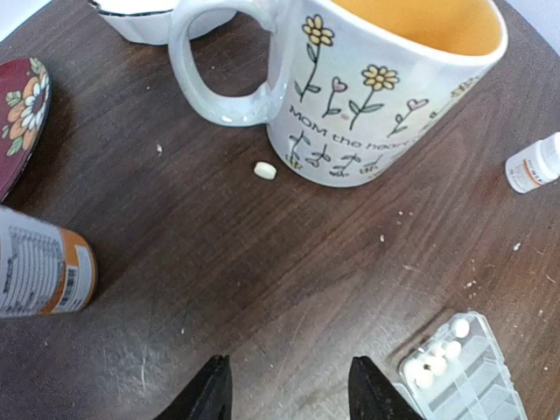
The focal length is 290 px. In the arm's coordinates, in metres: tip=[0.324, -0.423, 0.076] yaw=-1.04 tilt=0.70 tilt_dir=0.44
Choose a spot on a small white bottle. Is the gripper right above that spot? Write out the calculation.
Small white bottle: at (531, 168)
Spot straight below the gripper: (281, 343)
Offset right in the image ≈ 0.186 m
Offset up in the image ≈ 0.110 m
Image right, in the arm's axes = (cos(yaw), sin(yaw)) = (cos(-1.04), sin(-1.04)) = (0.506, -0.862)
Image up, in the arm's axes = (-sin(yaw), cos(yaw)) = (0.862, 0.506)
Move = offset right × image right + offset up × image up = 0.186 × (0.506, -0.862) + 0.110 × (0.862, 0.506) = (0.189, -0.105) m
New position = tip + move = (0.324, -0.423) + (0.189, -0.105) = (0.513, -0.528) m
Distance to move = √(0.189² + (-0.105)²) = 0.216 m
Lined up (within 0.02 m)? 0.216 ≥ 0.02, so no
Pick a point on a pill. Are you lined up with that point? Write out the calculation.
Pill: at (263, 170)
Spot straight below the gripper: (281, 343)
Offset right in the image ≈ -0.012 m
Offset up in the image ≈ 0.098 m
Image right, in the arm's axes = (cos(yaw), sin(yaw)) = (cos(-1.04), sin(-1.04)) = (0.506, -0.862)
Image up, in the arm's axes = (-sin(yaw), cos(yaw)) = (0.862, 0.506)
Move = offset right × image right + offset up × image up = -0.012 × (0.506, -0.862) + 0.098 × (0.862, 0.506) = (0.078, 0.060) m
New position = tip + move = (0.324, -0.423) + (0.078, 0.060) = (0.402, -0.363) m
Distance to move = √(0.078² + 0.060²) = 0.098 m
Lined up (within 0.02 m)? 0.098 ≥ 0.02, so no
